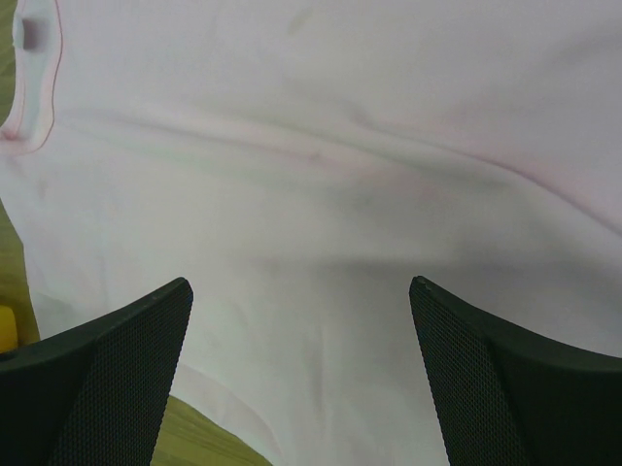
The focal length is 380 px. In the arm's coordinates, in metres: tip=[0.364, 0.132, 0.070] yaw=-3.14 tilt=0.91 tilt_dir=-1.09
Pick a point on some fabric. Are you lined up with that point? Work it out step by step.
Fabric: pixel (294, 155)
Going straight down, the gripper lands at: (355, 264)
Gap right in the image ~ -0.035 m
Gap up in the image ~ 0.057 m
Image right, in the arm's axes = (cos(yaw), sin(yaw)) = (cos(-3.14), sin(-3.14)) = (-1.000, -0.002)
Image up, in the arm's axes = (-sin(yaw), cos(yaw)) = (0.002, -1.000)
Move = gap right * image right + gap up * image up = -0.035 * (-1.000, -0.002) + 0.057 * (0.002, -1.000) = (0.035, -0.057) m
New position = tip + move = (0.364, 0.132) + (0.035, -0.057) = (0.399, 0.075) m
Distance to move = sqrt(0.035**2 + (-0.057)**2) = 0.067 m
Lined up (within 0.02 m)? 0.067 >= 0.02, so no
